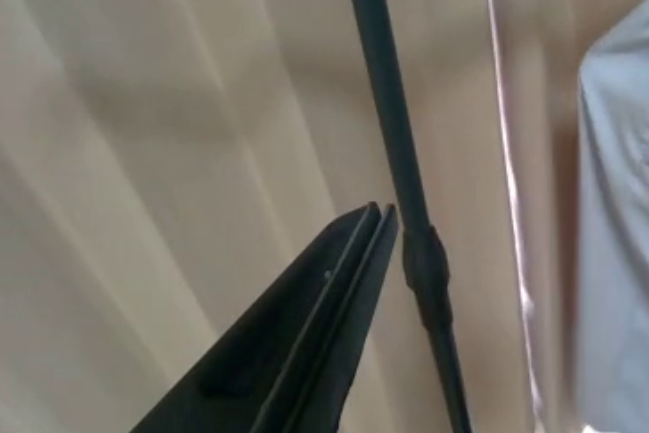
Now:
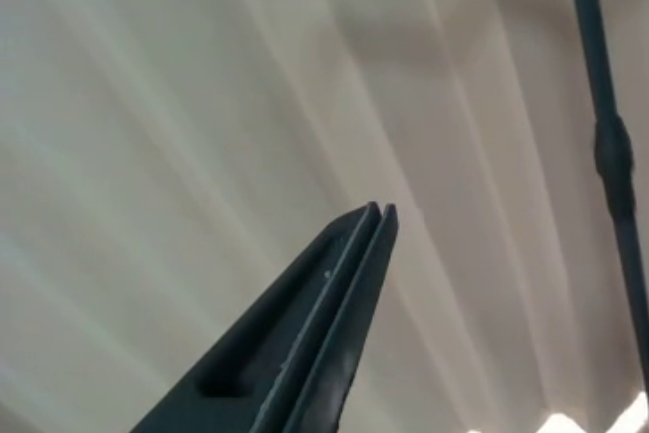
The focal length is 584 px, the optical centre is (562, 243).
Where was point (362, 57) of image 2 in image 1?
[113, 123]
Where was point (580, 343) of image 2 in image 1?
[396, 425]
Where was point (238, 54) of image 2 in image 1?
out of view
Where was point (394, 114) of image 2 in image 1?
[160, 189]
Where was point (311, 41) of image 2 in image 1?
[33, 100]
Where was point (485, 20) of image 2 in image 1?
[278, 89]
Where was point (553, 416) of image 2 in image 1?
out of view
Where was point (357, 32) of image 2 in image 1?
[104, 93]
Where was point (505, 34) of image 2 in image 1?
[302, 106]
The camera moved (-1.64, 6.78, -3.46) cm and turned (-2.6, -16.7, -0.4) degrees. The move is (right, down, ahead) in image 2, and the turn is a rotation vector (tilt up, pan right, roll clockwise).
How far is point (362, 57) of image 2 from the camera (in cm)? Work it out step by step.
Same point in image 1: (113, 123)
Lens distortion: too large to triangulate
Estimated depth ≈ 61.9 cm
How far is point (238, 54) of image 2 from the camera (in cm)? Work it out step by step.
Same point in image 1: out of view, so can't triangulate
Estimated depth ≈ 60.5 cm
